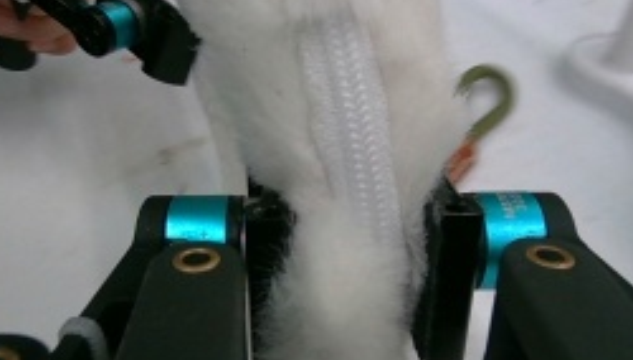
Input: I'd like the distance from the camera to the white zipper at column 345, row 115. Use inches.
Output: Approx. 3.6 in
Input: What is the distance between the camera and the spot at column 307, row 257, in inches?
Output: Approx. 3.6 in
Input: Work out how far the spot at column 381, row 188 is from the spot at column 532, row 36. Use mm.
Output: Approx. 292 mm
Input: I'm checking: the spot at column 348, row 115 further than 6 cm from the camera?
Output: Yes
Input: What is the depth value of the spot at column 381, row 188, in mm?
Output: Approx. 92 mm
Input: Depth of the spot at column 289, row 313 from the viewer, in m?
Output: Approx. 0.093 m
